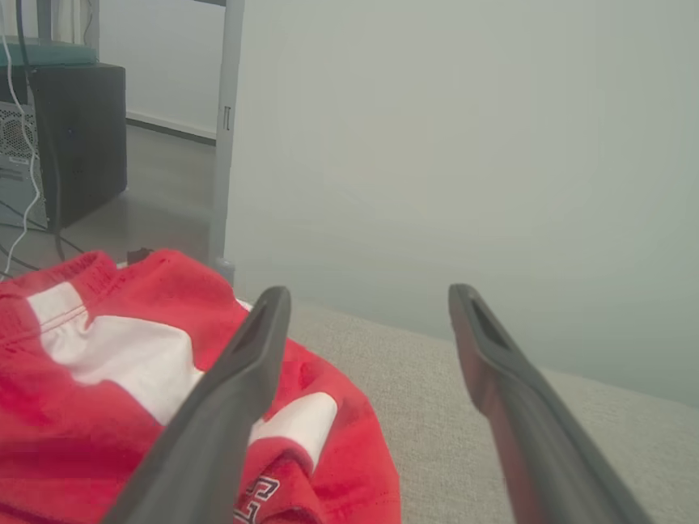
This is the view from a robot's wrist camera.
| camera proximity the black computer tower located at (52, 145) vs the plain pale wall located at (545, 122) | the plain pale wall |
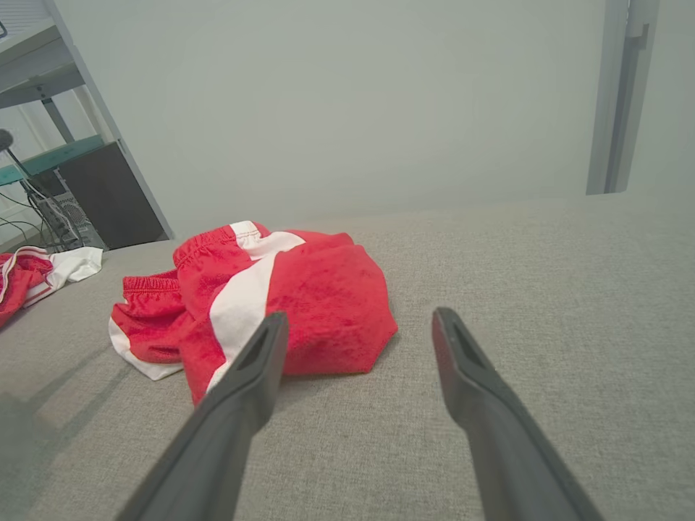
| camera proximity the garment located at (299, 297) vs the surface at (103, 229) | the garment located at (299, 297) |
